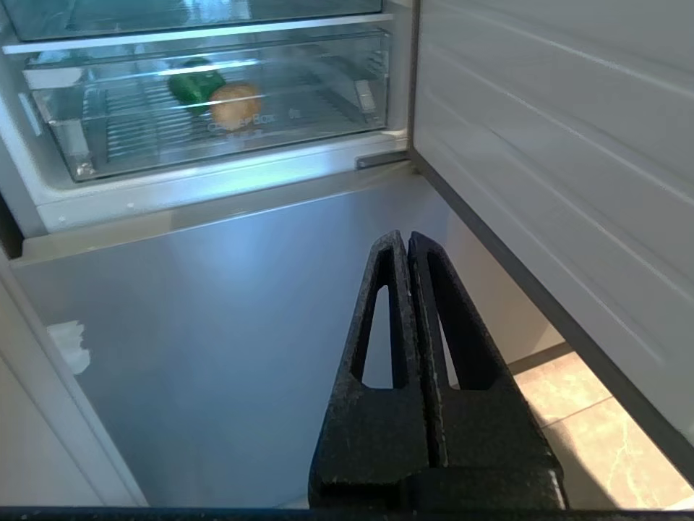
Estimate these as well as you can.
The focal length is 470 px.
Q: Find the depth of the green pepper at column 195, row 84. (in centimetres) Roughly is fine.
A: 63 centimetres
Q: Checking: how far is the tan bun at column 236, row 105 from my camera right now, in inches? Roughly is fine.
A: 26 inches
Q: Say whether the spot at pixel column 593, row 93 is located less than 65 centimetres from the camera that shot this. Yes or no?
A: Yes
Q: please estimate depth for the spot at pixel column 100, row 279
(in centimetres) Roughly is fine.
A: 62 centimetres
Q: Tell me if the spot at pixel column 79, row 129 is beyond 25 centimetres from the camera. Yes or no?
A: Yes
